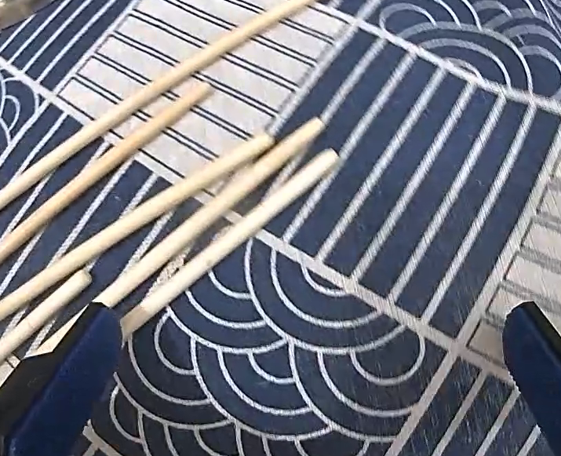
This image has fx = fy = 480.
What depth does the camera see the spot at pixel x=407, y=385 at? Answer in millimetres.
114 millimetres from the camera.
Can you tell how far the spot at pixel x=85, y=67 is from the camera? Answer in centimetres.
I'd say 15.2 centimetres.
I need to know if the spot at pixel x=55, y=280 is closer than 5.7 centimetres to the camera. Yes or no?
No.
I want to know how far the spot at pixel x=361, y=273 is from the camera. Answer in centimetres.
12.3 centimetres from the camera.
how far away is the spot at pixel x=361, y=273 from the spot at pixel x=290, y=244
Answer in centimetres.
I'd say 2.0 centimetres.
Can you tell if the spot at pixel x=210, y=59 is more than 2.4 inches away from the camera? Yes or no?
Yes.
